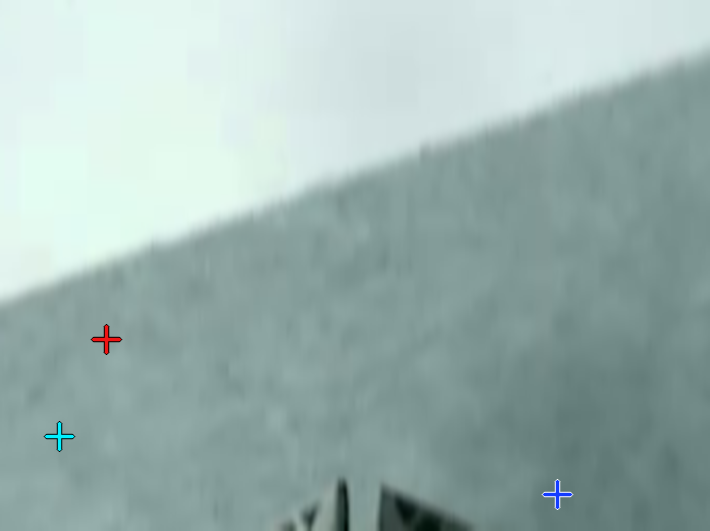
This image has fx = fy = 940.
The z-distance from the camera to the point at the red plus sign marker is 36.3 centimetres.
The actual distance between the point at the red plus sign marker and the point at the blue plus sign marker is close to 18.2 centimetres.
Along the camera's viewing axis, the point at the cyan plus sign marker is 34.7 centimetres out.
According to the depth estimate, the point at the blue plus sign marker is 27.3 centimetres from the camera.
